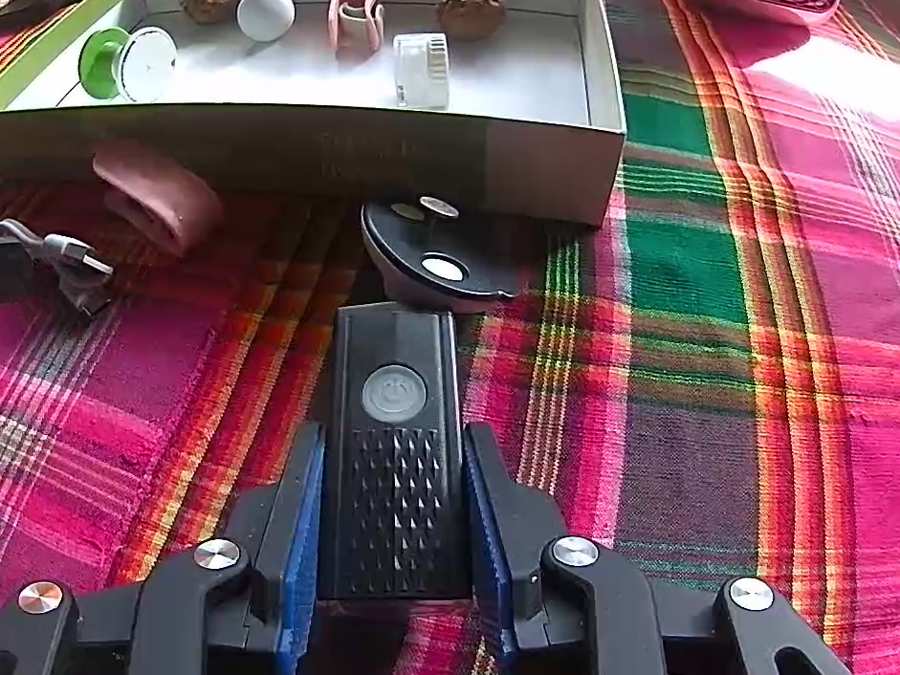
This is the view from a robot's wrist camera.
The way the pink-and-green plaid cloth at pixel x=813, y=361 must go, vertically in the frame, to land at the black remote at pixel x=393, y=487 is down.
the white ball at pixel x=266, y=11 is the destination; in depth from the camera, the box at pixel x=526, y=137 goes farther
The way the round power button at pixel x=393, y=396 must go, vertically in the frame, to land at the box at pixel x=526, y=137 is up.
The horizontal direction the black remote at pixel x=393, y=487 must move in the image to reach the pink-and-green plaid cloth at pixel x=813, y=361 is right.
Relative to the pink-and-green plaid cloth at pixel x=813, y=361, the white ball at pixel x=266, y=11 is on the left in the image.
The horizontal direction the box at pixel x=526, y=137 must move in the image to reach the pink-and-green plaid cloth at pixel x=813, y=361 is right.
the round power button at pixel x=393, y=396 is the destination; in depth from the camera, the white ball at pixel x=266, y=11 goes closer
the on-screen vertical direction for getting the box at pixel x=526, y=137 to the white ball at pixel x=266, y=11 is up
